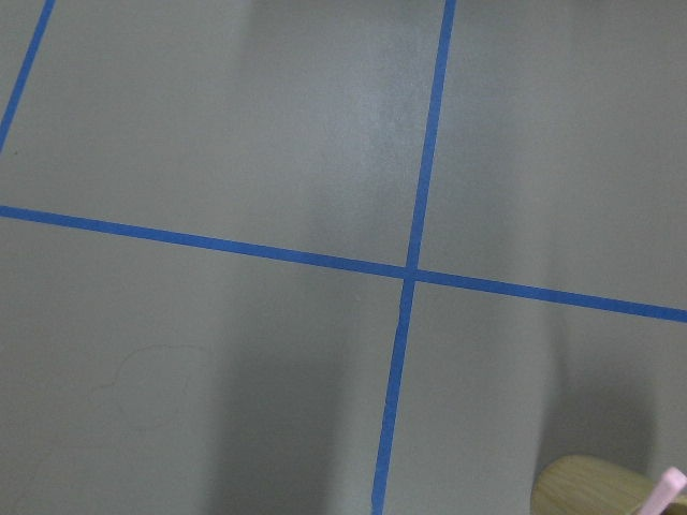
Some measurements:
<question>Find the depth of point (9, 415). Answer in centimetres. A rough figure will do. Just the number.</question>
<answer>41</answer>
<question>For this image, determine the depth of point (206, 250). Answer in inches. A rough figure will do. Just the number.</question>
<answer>17</answer>
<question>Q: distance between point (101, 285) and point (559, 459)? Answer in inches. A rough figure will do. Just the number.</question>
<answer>16</answer>
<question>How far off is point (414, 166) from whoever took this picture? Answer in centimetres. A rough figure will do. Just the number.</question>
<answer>44</answer>
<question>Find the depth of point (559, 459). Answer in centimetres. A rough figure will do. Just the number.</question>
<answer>38</answer>
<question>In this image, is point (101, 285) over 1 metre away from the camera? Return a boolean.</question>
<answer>false</answer>
